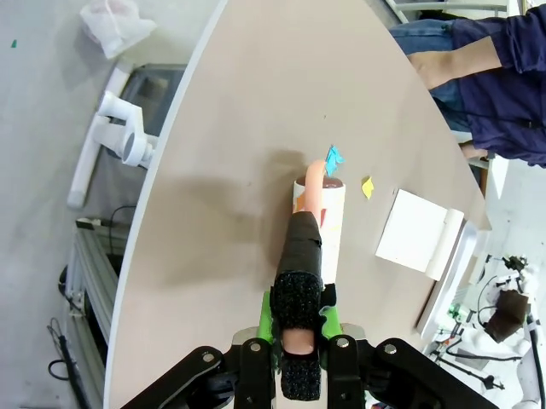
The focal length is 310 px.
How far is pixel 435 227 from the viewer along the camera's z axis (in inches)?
16.26

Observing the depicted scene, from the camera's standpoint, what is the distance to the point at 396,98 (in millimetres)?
353

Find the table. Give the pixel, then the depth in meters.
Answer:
(214, 170), 0.219 meters

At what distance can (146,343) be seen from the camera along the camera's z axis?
0.724ft

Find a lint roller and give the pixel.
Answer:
(323, 223)

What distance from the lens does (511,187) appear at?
10.069 feet

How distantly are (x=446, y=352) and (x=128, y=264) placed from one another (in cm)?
300.0

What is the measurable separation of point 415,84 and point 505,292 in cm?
73.7

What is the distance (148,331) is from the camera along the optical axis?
0.718 ft

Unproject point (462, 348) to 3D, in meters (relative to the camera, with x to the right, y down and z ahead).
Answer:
(1.707, 1.259, 2.222)

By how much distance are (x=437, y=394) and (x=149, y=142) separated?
14.54 inches

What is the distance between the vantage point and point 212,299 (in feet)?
0.831

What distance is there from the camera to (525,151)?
0.551 metres

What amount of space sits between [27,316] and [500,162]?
200.6cm

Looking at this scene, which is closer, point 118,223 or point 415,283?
point 415,283

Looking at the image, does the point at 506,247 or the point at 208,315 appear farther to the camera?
the point at 506,247

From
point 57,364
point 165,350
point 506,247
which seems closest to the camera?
point 165,350

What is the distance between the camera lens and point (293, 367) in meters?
0.117

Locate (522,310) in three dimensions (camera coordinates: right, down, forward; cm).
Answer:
(69.5, 28.3, 62.8)
